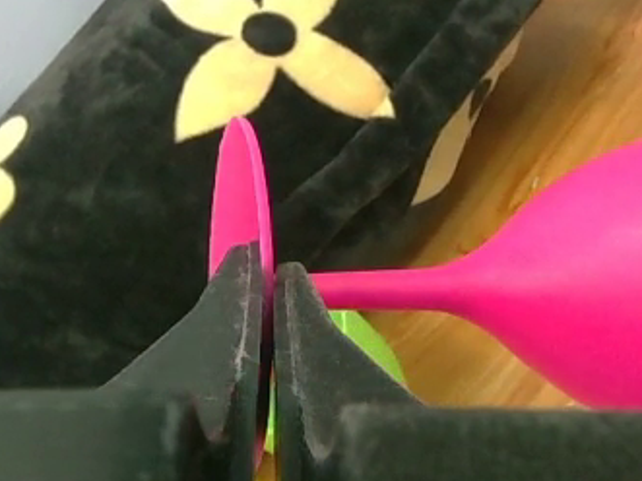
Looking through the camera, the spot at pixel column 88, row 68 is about four hundred ninety-four millimetres away.
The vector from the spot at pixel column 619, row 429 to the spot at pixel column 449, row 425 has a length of eight millimetres.
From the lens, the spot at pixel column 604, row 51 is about five hundred eighty millimetres away.
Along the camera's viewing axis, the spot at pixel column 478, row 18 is four hundred sixty millimetres out.
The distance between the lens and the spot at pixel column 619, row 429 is thirty-five millimetres.
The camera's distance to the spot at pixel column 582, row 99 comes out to five hundred sixty-eight millimetres.
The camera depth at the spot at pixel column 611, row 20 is five hundred ninety-four millimetres.
